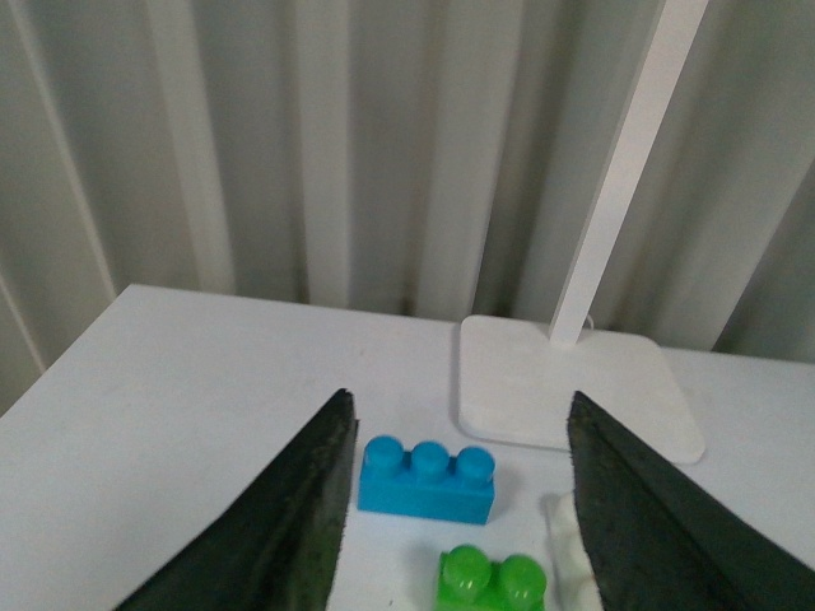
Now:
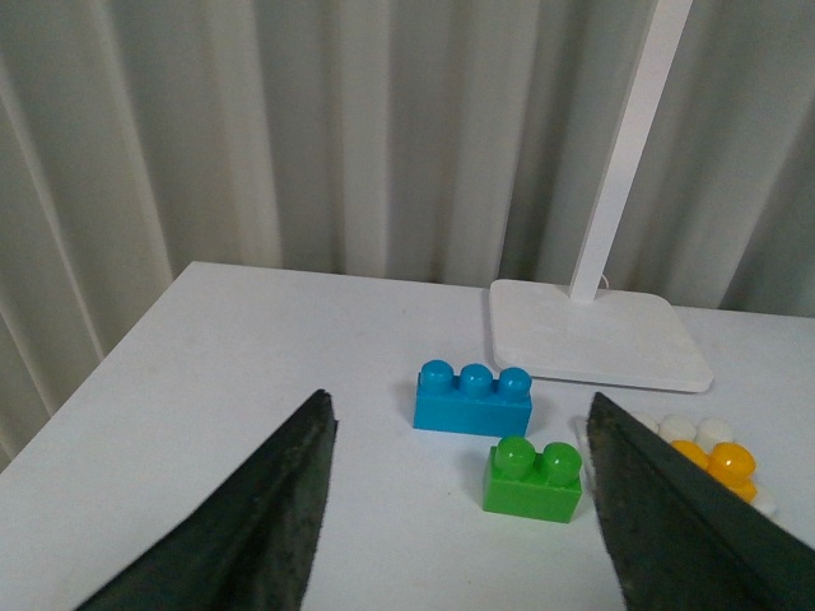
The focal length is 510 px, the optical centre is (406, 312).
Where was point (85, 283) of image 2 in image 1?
[19, 299]
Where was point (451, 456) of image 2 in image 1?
[398, 550]
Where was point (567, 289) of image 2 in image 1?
[547, 329]
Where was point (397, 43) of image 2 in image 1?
[360, 49]
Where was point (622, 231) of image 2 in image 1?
[609, 264]
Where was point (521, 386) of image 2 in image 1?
[482, 472]
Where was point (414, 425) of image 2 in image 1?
[358, 507]
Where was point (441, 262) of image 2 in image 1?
[410, 290]
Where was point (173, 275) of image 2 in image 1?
[115, 295]
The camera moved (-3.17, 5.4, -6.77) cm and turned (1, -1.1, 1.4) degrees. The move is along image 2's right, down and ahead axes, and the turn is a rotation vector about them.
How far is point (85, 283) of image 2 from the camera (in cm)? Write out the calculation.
In image 1: (19, 299)
Lens distortion: small
Without the rotation = (19, 299) rotated by (-1, 1.1, -1.4) degrees = (34, 317)
Shift in x = 34 - 85 = -51 px
Pixels from centre = 34 - 406 = -372 px
Depth = (focal length * move right - pixels from centre * move ahead) / shift = (510 * (-3.17) - (-372) * (-6.77)) / (-51) = (-1616.7 - 2518.44) / (-51) = -4135.14 / (-51) = 81.1 cm
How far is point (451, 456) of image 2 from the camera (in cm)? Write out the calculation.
In image 1: (398, 550)
Lens distortion: small
Without the rotation = (398, 550) rotated by (-1, 1.1, -1.4) degrees = (414, 561)
Shift in y = 561 - 456 = 105 px
Pixels from centre = 561 - 312 = 249 px
Depth = (focal length * move down - pixels from centre * move ahead) / shift = (510 * 5.4 - 249 * (-6.77)) / 105 = (2754 - (-1685.73)) / 105 = 4439.73 / 105 = 42.3 cm
